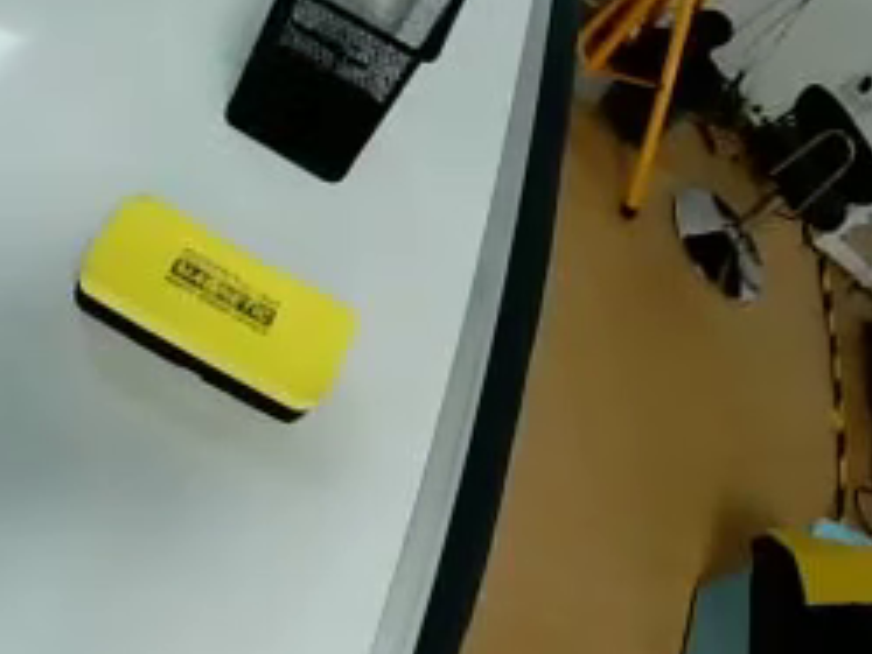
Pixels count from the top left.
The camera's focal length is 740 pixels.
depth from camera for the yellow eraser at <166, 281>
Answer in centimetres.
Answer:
The estimated depth of the yellow eraser at <166, 281> from the camera is 28.3cm.
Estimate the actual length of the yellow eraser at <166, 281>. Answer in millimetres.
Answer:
At full length, the yellow eraser at <166, 281> measures close to 108mm.
